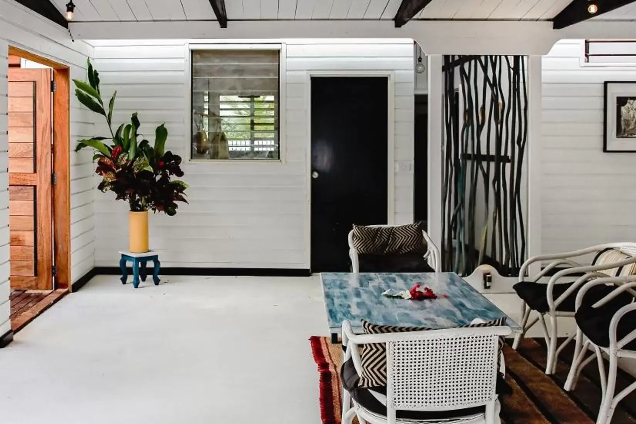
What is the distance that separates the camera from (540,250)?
620 cm

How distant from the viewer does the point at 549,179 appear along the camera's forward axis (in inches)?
283

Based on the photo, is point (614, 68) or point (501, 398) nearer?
point (501, 398)

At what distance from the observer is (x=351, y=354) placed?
2830mm

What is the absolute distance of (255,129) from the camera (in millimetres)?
6569

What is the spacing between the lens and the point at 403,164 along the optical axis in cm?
669

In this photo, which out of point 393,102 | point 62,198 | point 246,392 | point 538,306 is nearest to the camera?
point 246,392

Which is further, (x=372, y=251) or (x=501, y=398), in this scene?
(x=372, y=251)

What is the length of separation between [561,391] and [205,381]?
6.55 ft

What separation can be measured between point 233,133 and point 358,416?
4.19m

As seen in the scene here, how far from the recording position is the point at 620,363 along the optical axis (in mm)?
4554

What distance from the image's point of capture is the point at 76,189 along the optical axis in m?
5.80

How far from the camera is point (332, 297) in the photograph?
376 centimetres

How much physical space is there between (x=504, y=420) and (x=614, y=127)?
4.50m

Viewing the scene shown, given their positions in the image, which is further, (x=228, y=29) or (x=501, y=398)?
(x=228, y=29)

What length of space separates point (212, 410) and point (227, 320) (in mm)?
1644

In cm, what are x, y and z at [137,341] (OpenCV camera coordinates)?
(-126, 90, 450)

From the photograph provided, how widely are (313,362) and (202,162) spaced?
9.58ft

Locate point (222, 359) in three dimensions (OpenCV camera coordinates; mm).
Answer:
(-620, 938, 4236)

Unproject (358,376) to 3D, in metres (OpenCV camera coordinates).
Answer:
(0.15, 0.67, 2.82)

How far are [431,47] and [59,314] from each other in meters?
3.90

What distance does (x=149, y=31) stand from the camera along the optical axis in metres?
5.69

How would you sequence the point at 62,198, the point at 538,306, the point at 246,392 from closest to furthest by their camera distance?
the point at 246,392
the point at 538,306
the point at 62,198
